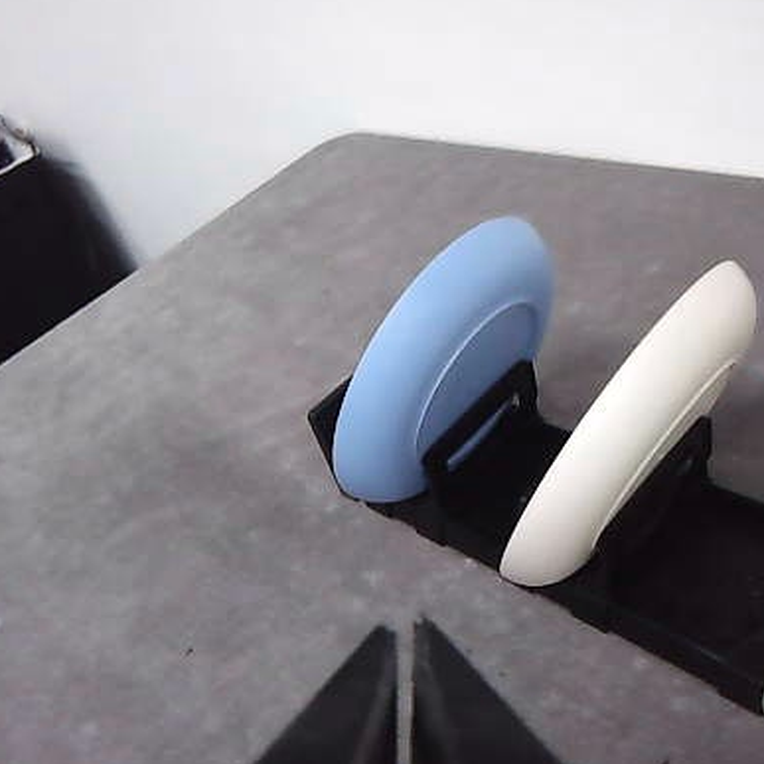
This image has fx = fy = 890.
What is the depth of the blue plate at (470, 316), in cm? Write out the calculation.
Physical size ≈ 18.5 cm
Edges: (338, 480), (540, 239)
Size in pixels = sqrt((540 - 338)^2 + (480 - 239)^2) = 314 px
Distance = focal length * physical size / size in pixels = 890 * 18.5 / 314 = 52.4 cm
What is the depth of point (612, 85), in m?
0.855
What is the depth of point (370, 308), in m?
0.820
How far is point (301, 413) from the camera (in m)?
0.732
